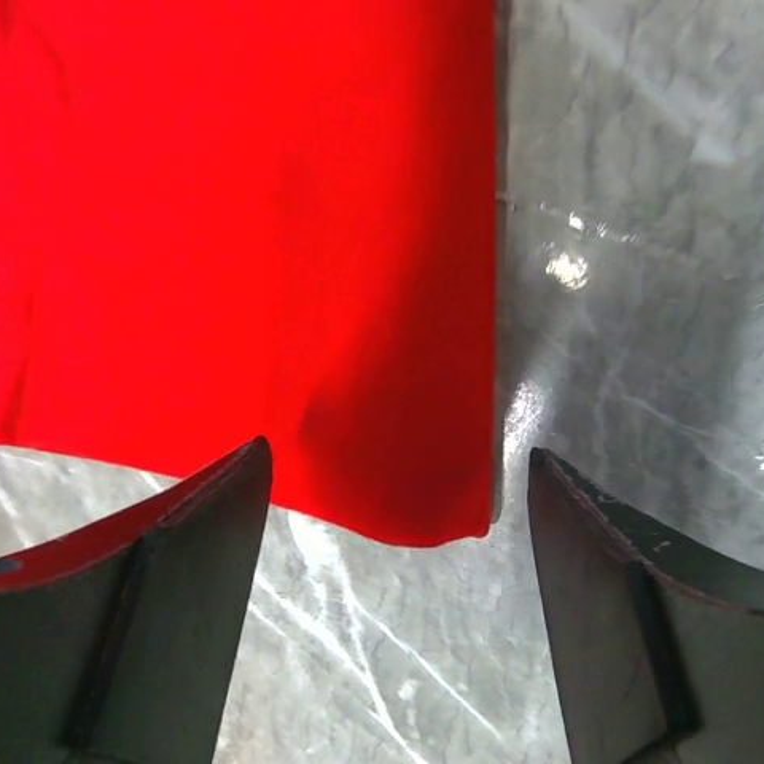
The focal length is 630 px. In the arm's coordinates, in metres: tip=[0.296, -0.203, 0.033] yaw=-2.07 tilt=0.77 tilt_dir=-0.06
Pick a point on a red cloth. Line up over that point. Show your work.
Red cloth: pixel (207, 218)
Spot straight below the gripper: (423, 443)
Offset right in the image: about -0.063 m
Offset up in the image: about 0.058 m
Image right, in the arm's axes = (cos(yaw), sin(yaw)) = (cos(-2.07), sin(-2.07)) = (-0.479, -0.878)
Image up, in the arm's axes = (-sin(yaw), cos(yaw)) = (0.878, -0.479)
Move = offset right * image right + offset up * image up = -0.063 * (-0.479, -0.878) + 0.058 * (0.878, -0.479) = (0.081, 0.028) m
Goal = tip + move = (0.296, -0.203) + (0.081, 0.028) = (0.377, -0.175) m
Length of the move = sqrt(0.081^2 + 0.028^2) = 0.086 m
Lined up before moving (within 0.02 m)? 0.086 >= 0.02, so no
